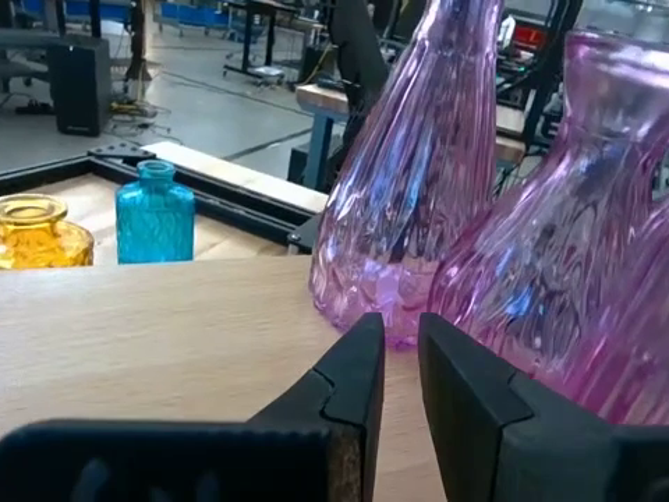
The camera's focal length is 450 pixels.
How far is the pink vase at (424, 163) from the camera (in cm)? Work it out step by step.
Real size ≈ 11.4 cm
Endpoints: (339, 328), (495, 30)
Size in the image = sqrt((495 - 339)^2 + (328 - 30)^2) = 336 px
Depth = focal length * real size / size in the image = 450 * 11.4 / 336 = 15.3 cm
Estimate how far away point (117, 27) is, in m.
4.057
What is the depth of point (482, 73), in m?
0.143
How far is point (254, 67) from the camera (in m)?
5.426
